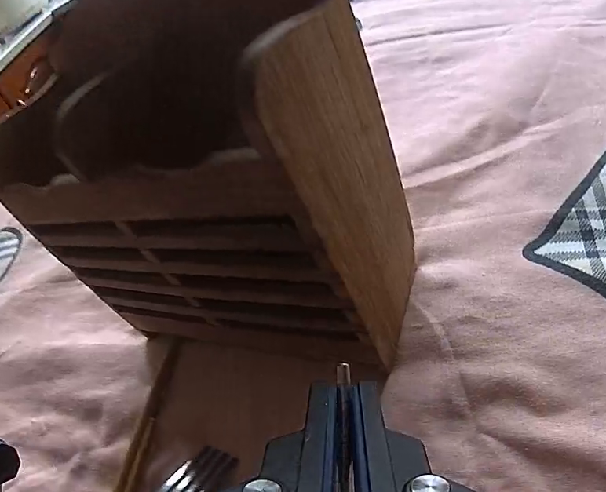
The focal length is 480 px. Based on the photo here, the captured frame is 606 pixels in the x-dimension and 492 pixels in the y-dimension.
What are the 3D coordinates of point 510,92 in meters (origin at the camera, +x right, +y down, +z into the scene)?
(0.128, -0.098, 0.272)

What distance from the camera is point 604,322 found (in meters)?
0.164

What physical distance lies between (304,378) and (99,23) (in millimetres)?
171

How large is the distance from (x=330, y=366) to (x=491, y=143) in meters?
0.151

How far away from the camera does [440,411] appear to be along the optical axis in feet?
0.558

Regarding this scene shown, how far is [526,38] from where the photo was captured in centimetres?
30.4

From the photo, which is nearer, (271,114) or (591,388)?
(271,114)

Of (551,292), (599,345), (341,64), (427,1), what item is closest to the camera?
(341,64)

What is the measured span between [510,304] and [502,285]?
0.40 inches

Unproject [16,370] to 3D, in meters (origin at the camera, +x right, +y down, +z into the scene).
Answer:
(-0.192, 0.080, 0.274)

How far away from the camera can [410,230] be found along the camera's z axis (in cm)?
20.6

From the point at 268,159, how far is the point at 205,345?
144 mm

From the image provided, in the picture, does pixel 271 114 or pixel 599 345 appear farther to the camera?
pixel 599 345

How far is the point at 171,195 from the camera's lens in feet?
0.443

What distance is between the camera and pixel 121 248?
17.6 centimetres

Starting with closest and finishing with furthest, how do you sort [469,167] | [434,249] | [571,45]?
1. [434,249]
2. [469,167]
3. [571,45]

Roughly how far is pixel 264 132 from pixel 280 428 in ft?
0.433

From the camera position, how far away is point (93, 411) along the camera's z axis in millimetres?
232

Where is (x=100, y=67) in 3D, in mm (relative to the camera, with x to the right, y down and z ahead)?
(-86, -75, 181)

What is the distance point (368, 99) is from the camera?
0.154 m

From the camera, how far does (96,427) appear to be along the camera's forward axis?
0.736 ft

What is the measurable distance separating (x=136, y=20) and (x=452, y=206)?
0.169 m

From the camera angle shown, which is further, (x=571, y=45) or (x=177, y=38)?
(x=571, y=45)
